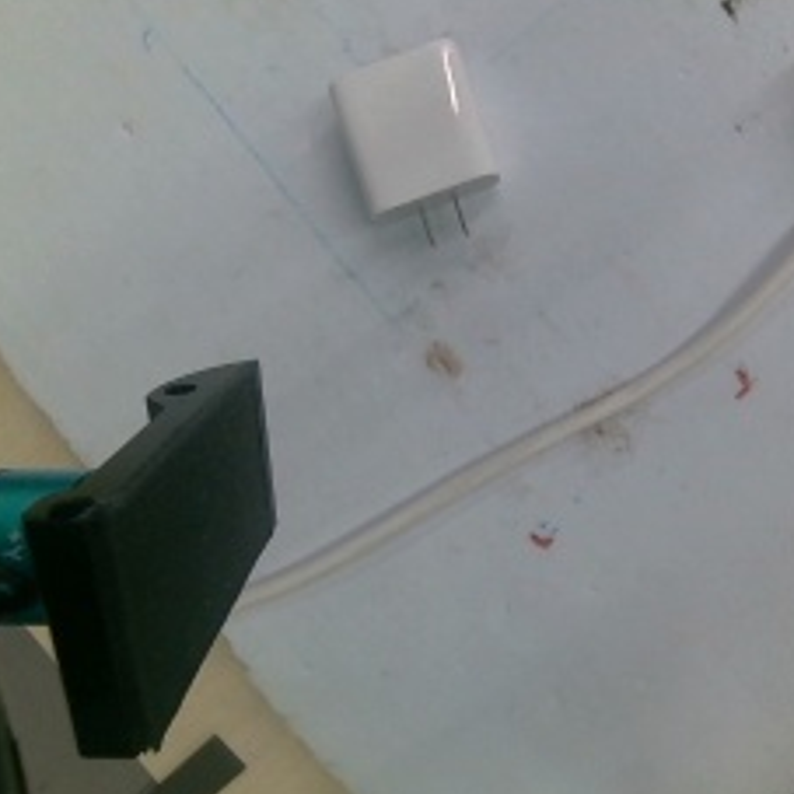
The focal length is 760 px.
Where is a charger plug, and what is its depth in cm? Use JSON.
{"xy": [414, 124], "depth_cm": 26.4}
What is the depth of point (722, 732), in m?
0.302
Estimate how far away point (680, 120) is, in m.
0.280
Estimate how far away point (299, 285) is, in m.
0.295
